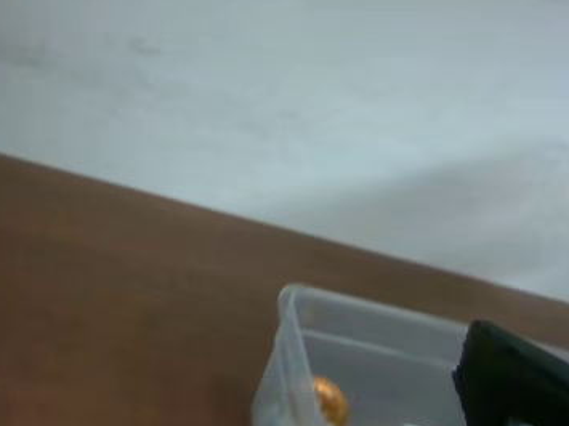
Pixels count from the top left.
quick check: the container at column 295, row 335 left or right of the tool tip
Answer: The container at column 295, row 335 is positioned to the gripper's right.
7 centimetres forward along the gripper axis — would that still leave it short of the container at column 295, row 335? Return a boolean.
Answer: True
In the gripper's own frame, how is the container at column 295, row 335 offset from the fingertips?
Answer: You'd move 5.0 centimetres to the right, 15.8 centimetres down and 16.7 centimetres forward.
